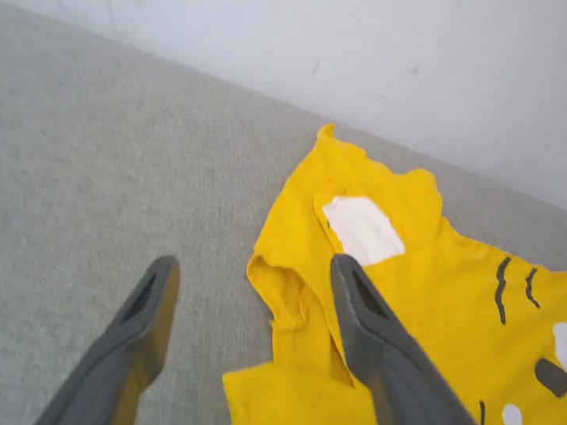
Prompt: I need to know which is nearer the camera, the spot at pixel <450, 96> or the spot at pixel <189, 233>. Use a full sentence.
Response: Between the spot at pixel <450, 96> and the spot at pixel <189, 233>, the one more in the foreground is the spot at pixel <189, 233>.

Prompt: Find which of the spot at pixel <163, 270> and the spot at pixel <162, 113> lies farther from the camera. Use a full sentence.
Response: Of the spot at pixel <163, 270> and the spot at pixel <162, 113>, the one farther from the camera is the spot at pixel <162, 113>.

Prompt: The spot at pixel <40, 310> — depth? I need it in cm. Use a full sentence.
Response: The depth of the spot at pixel <40, 310> is 17.9 centimeters.

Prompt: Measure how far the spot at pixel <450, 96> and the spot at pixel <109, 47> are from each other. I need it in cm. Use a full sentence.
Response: In the real scene, the spot at pixel <450, 96> and the spot at pixel <109, 47> are separated by 44.2 centimeters, point to point.

